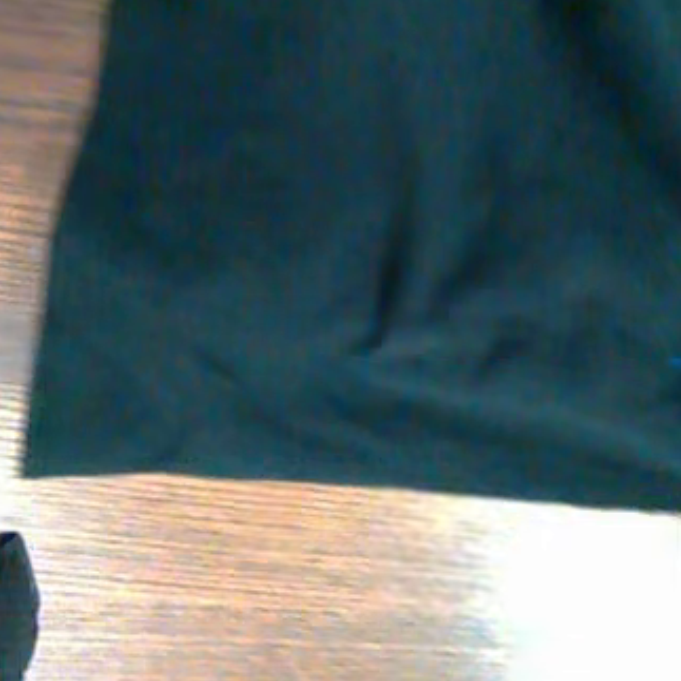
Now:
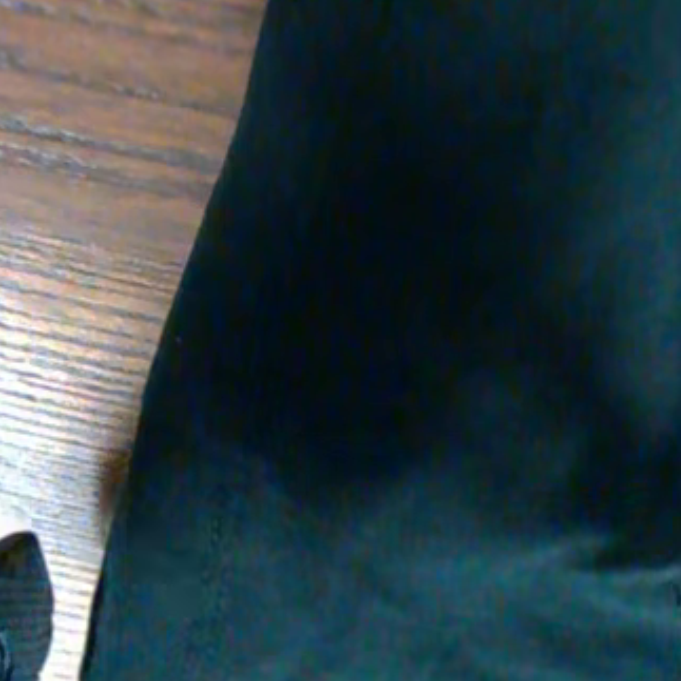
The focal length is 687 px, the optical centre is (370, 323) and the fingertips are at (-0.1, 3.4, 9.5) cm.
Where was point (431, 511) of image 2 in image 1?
[242, 309]
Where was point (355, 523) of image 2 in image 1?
[194, 318]
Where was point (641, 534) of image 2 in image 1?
[389, 325]
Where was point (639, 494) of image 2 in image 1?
[383, 298]
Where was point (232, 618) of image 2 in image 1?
[119, 391]
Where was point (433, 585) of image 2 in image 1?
[251, 365]
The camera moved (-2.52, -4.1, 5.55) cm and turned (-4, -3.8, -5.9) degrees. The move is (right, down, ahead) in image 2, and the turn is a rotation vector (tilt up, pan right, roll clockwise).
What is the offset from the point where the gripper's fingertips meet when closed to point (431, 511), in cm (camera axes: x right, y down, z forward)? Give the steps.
Same point in image 1: (242, 309)
Lens distortion: small
Corrected for the turn = (242, 309) rotated by (4, 3.8, 5.9) degrees = (293, 251)
Parallax in y = 251 - 511 = -260 px
Pixels from centre = 251 - 323 = -72 px
Depth = (focal length * move down - pixels from centre * move ahead) / parallax = (687 * (-4.1) - (-72) * 5.55) / (-260) = (-2816.7 - (-399.6)) / (-260) = -2417.1 / (-260) = 9.3 cm
Right of the camera = (x - centre x) * depth / focal length = (431 - 370) * 9.3 / 687 = 0.8 cm
Down from the camera = (y - centre y) * depth / focal length = (511 - 323) * 9.3 / 687 = 2.5 cm
Offset = (right, down, depth) - fingertips = (0.8, 2.5, 9.3) - (-0.1, 3.4, 9.5) = (0.9, -0.9, -0.2) cm
Would the fingertips close on that exact spot? yes
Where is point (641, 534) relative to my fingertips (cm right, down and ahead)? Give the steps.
Same point in image 1: (389, 325)
Lens distortion: small
Corrected for the turn = (389, 325) rotated by (4, 3.8, 5.9) degrees = (437, 281)
Parallax in y = 281 - 534 = -253 px
Pixels from centre = 281 - 323 = -42 px
Depth = (focal length * move down - pixels from centre * move ahead) / parallax = (687 * (-4.1) - (-42) * 5.55) / (-253) = (-2816.7 - (-233.1)) / (-253) = -2583.6 / (-253) = 10.2 cm
Right of the camera = (x - centre x) * depth / focal length = (641 - 370) * 10.2 / 687 = 4.0 cm
Down from the camera = (y - centre y) * depth / focal length = (534 - 323) * 10.2 / 687 = 3.1 cm
Offset = (right, down, depth) - fingertips = (4.0, 3.1, 10.2) - (-0.1, 3.4, 9.5) = (4.1, -0.3, 0.7) cm
Would the fingertips close on that exact spot? maybe
